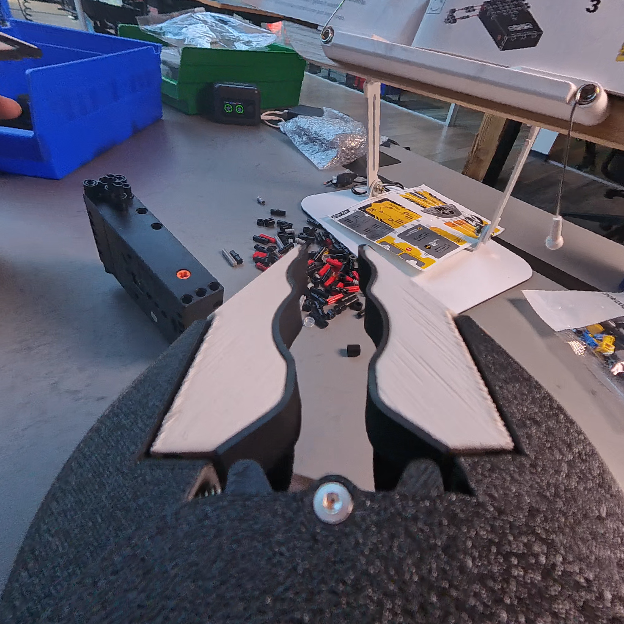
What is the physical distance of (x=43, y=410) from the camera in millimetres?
192

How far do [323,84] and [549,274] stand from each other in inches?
205.23

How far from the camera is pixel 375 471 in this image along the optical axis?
181mm

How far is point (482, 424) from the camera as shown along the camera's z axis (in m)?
0.067

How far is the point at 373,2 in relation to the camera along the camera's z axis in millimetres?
239

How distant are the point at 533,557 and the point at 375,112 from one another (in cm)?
35.3

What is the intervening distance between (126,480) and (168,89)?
67.2 centimetres

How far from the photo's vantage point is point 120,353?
0.222 m

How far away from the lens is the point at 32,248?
11.23 inches

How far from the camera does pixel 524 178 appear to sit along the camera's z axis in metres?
2.598

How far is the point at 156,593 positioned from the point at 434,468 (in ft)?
0.143

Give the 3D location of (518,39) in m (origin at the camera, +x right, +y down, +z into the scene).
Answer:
(0.131, -0.172, 0.190)

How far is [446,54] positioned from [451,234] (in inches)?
6.93

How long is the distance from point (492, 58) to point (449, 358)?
0.227 m

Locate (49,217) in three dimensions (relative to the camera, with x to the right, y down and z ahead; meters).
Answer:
(-0.232, -0.087, 0.318)

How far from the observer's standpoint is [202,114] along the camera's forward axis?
0.593 metres

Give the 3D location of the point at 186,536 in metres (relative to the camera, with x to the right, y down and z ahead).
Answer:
(-0.017, 0.031, 0.053)

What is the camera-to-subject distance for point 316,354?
0.233 metres
